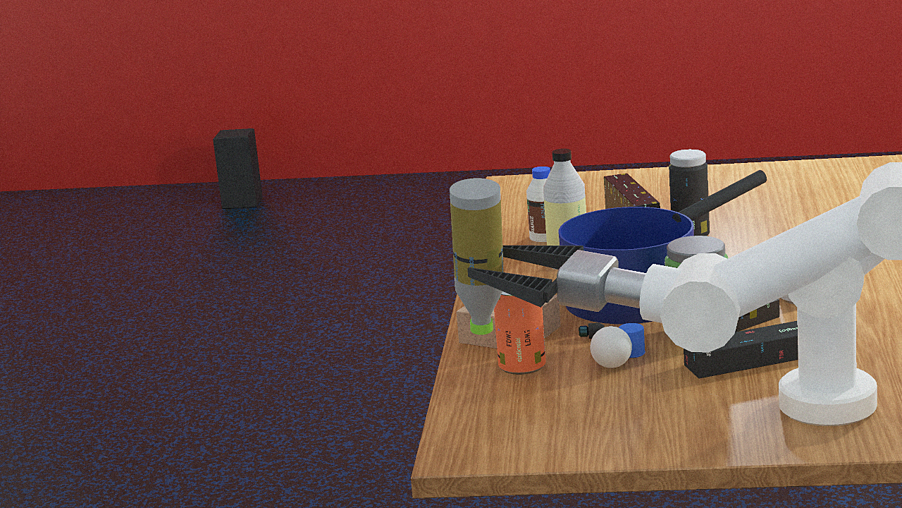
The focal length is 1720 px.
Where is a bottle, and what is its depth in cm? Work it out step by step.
Position in the image: (476, 246)
Edge pixels: (474, 178), (482, 334)
Apparent span = √((482 − 474)² + (334 − 178)²) = 156 px
True span ≈ 21.2 cm
Distance from the camera = focal length × true span / apparent span = 1720 × 21.2 / 156 = 233.7 cm
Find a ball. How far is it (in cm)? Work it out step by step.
Position in the image: (611, 347)
Edge pixels: (590, 347), (631, 347)
Apparent span = 631 − 590 = 41 px
True span ≈ 5.5 cm
Distance from the camera = focal length × true span / apparent span = 1720 × 5.5 / 41 = 230.7 cm
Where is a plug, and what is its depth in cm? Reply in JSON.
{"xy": [590, 329], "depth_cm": 245.3}
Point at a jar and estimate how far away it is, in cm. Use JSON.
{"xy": [689, 185], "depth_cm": 278.8}
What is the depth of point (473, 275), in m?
2.204
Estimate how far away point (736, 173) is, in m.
3.155
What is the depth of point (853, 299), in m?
2.077
